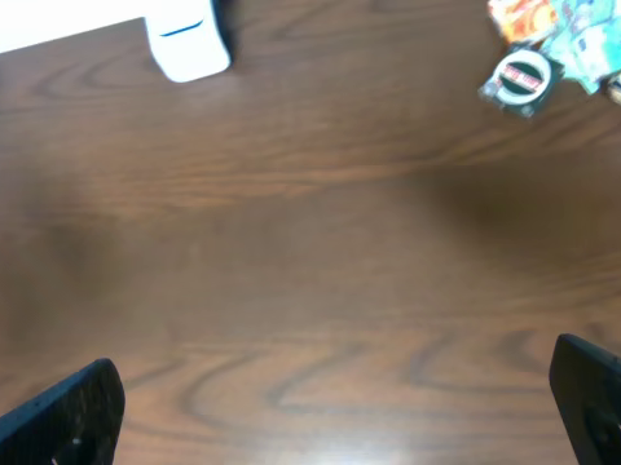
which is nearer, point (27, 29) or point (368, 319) Point (368, 319)
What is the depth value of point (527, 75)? About 43.8cm
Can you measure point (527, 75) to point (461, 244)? About 19.6cm
